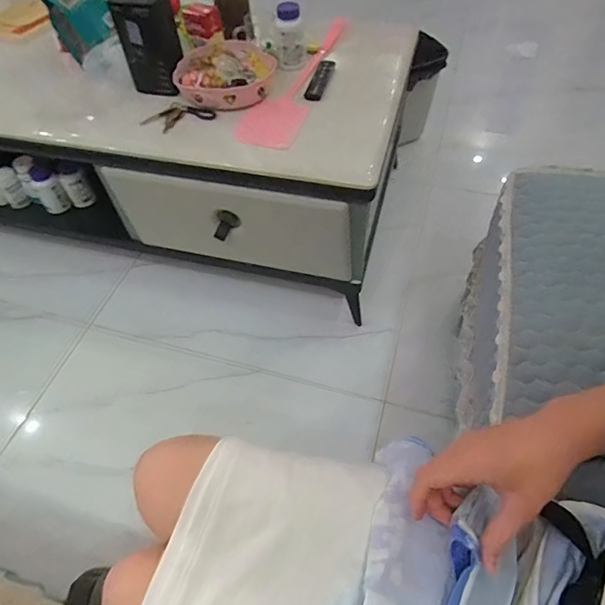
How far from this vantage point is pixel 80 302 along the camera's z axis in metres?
1.279

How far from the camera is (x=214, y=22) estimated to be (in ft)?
3.277

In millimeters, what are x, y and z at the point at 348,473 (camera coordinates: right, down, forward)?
(47, 174, 449)

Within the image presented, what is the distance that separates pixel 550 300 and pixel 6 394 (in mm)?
1232

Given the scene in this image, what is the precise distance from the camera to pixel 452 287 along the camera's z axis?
1.184m

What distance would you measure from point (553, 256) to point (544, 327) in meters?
0.133

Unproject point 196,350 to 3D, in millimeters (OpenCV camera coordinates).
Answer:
(-274, 124, 1146)

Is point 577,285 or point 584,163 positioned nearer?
point 577,285

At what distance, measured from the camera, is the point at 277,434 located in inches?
39.86

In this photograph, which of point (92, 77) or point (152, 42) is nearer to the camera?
point (152, 42)

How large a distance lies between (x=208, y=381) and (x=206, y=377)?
0.61 inches

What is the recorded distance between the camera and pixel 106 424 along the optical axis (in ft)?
3.340

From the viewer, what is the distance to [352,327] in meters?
1.172

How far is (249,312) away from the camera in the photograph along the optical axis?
4.024 ft

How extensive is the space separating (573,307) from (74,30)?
45.74 inches

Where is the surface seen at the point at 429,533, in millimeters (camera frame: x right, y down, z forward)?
(117, 213, 407)

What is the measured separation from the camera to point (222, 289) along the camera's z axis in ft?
4.055

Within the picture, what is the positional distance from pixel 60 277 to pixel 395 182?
3.574ft

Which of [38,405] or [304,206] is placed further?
[38,405]

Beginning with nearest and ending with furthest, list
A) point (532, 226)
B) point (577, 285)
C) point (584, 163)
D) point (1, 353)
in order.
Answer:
point (577, 285)
point (532, 226)
point (1, 353)
point (584, 163)

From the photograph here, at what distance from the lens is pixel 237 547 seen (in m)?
0.386

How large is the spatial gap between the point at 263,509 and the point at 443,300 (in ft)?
3.064

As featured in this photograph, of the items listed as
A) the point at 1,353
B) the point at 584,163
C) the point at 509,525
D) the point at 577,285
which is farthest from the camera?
the point at 584,163
